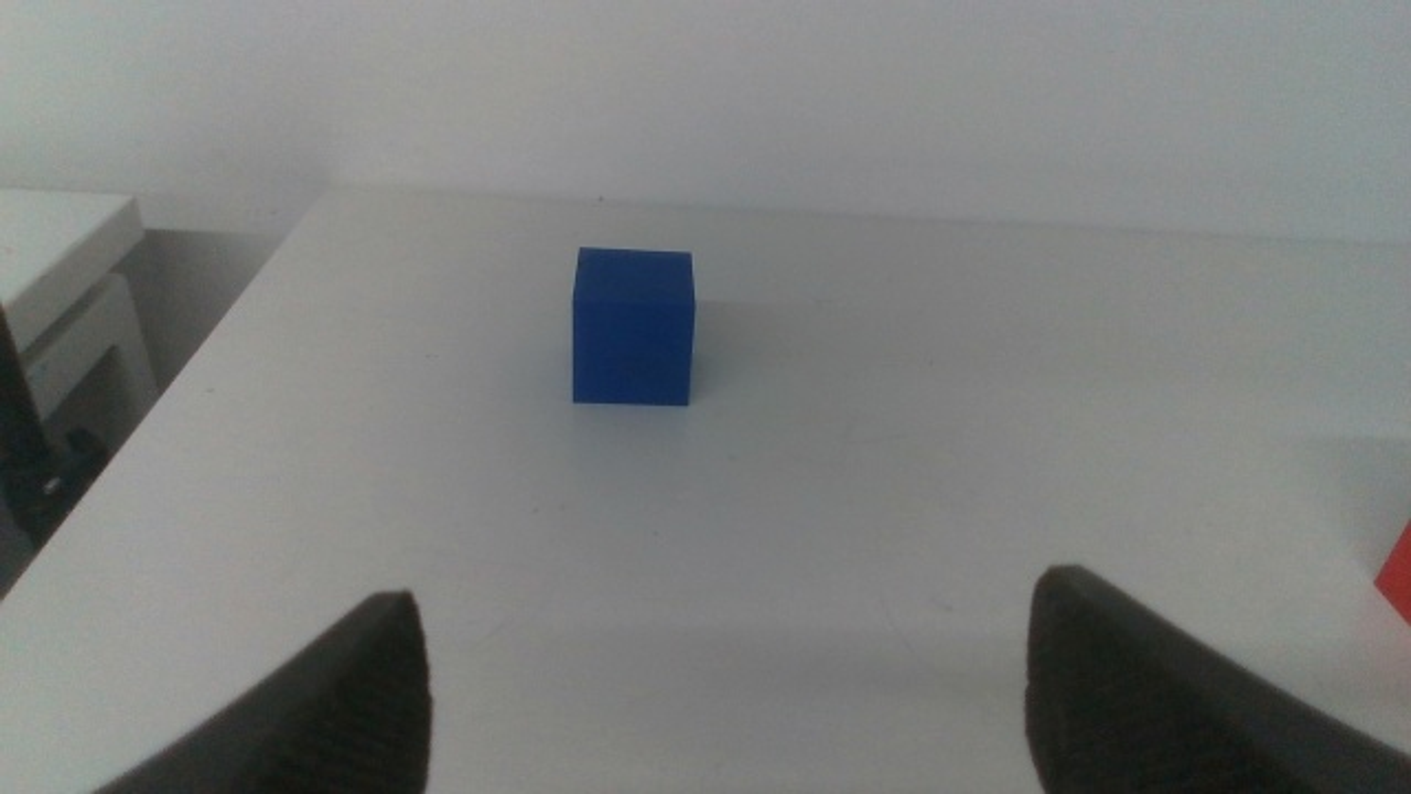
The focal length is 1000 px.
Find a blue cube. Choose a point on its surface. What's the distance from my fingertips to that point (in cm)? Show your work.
Where the fingertips would meet: pixel (738, 657), depth ≈ 11.9 cm
Blue cube: pixel (636, 327), depth ≈ 41.4 cm
Forward = object depth - fingertip depth = 41.4 - 11.9 = 29.5 cm
Right of the fingertips ≈ -3.2 cm
Down from the fingertips ≈ -6.0 cm
Total distance = sqrt(forward^2 + right^2 + down^2) = sqrt(29.5^2 + (-3.2)^2 + (-6.0)^2) = 30.3 cm
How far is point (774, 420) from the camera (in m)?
0.436
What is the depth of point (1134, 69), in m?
0.590
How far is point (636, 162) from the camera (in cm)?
61.7
